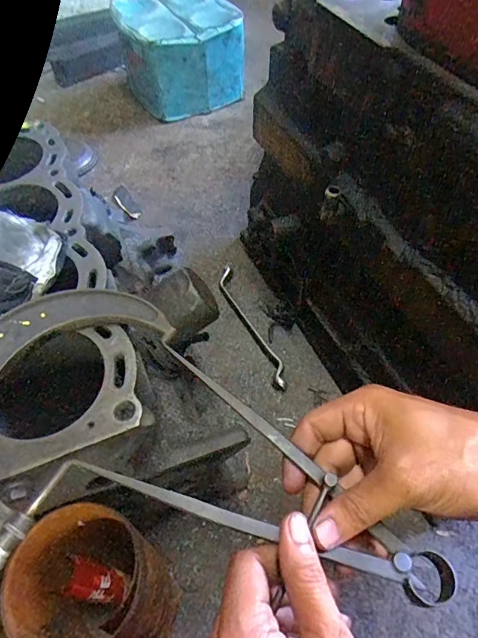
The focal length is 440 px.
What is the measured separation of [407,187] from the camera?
40.0 centimetres

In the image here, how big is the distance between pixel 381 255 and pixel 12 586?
41.1 cm

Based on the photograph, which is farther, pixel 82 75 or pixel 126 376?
pixel 82 75

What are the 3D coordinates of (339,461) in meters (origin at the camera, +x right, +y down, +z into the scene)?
(0.063, 0.089, 0.281)

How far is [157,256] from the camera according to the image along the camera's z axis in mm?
691

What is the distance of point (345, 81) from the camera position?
0.412 m

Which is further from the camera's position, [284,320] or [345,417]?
[284,320]

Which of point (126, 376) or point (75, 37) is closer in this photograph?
point (126, 376)

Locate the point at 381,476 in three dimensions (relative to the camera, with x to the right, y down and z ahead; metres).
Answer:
(0.077, 0.085, 0.244)

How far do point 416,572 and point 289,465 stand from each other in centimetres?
8.6

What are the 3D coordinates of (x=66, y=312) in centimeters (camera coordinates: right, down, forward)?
(-13.1, -0.5, 33.6)

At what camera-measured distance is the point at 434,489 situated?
0.236 metres

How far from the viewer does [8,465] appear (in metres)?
0.278

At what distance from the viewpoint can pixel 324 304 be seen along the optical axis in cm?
57.2

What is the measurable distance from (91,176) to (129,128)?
6.77 inches

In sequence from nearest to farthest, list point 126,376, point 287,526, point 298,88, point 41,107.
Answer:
point 287,526, point 126,376, point 298,88, point 41,107

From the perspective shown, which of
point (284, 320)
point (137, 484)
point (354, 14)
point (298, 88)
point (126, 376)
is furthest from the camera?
point (284, 320)

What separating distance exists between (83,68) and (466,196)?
42.09 inches

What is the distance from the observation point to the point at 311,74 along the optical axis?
1.499ft

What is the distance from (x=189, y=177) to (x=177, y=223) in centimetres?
13.1

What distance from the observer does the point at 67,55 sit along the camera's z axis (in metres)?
1.055

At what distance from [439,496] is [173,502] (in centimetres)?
14.6

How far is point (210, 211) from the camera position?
0.814 m
